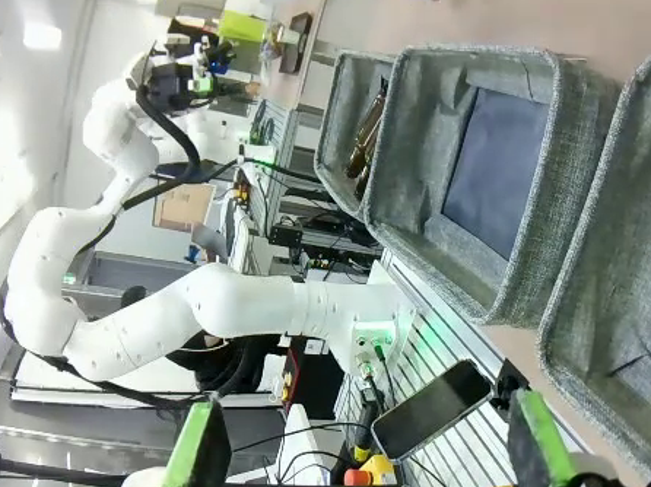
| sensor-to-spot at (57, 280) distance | 85.9 cm |
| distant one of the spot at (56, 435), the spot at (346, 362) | the spot at (56, 435) |
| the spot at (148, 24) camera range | 475.5 cm |
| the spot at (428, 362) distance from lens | 88.6 cm |
